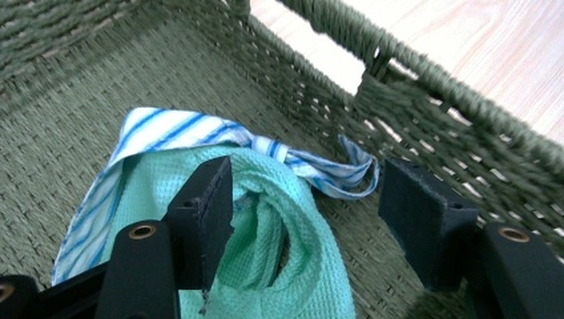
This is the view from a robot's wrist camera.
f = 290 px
### Guess how far the blue-striped white cloth located at (165, 129) is from the lens.
(1) 140 millimeters (2) 222 millimeters
1

### Am I right that the point at (112, 28) is closer to the camera than the point at (117, 118), or not?
(1) No (2) Yes
1

### What's the camera depth reading for the point at (92, 148)?
(1) 106 millimeters (2) 438 millimeters (3) 890 millimeters (4) 215 millimeters
4

### The point at (216, 84) — depth?
(1) 235 millimeters (2) 361 millimeters (3) 553 millimeters (4) 848 millimeters
1

